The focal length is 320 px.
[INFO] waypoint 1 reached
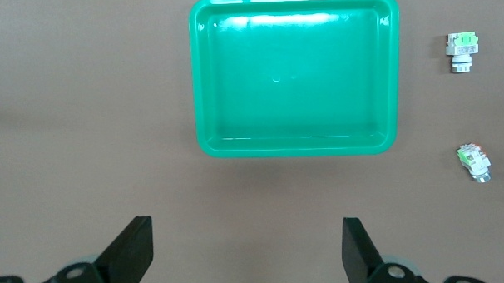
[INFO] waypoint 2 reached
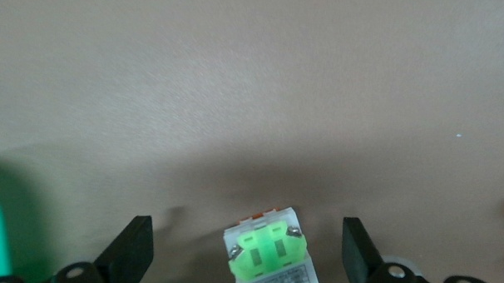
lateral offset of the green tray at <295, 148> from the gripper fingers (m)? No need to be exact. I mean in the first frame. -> right: 0.05
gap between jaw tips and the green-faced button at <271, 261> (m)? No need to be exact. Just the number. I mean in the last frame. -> 0.02
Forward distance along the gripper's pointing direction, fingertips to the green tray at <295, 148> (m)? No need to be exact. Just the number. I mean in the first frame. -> 0.37
